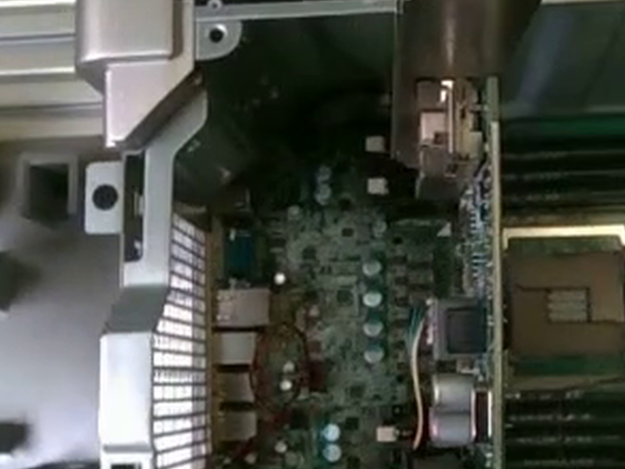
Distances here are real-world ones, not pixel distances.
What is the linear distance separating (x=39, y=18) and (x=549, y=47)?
0.293 m

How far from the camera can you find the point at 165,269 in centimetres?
27.9

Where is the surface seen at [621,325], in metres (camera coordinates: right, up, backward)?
(0.144, -0.042, -0.381)

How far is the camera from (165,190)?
0.284 meters

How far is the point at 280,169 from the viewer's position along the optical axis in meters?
0.421

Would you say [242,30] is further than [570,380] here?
No

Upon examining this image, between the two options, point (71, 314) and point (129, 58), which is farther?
point (71, 314)

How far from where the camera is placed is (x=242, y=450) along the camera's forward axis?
391mm

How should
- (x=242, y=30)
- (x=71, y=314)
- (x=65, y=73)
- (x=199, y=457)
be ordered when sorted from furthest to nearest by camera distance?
(x=65, y=73) > (x=71, y=314) > (x=199, y=457) > (x=242, y=30)

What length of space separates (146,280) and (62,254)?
18.3 cm

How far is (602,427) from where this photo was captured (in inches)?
14.68

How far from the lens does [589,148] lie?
39.7cm

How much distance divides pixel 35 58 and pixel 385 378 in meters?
0.259

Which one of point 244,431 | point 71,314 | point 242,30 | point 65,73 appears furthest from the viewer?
point 65,73

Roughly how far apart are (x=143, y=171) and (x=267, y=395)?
0.153m

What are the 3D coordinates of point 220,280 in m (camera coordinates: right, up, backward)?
(-0.042, -0.022, -0.395)

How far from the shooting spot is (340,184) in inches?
16.33

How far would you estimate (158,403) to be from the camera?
0.294 m

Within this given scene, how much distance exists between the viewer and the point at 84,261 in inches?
17.46

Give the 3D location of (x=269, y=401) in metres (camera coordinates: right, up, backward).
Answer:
(-0.020, -0.080, -0.400)

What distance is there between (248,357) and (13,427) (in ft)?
0.463

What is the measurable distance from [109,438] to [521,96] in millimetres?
235

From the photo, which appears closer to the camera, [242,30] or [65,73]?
[242,30]
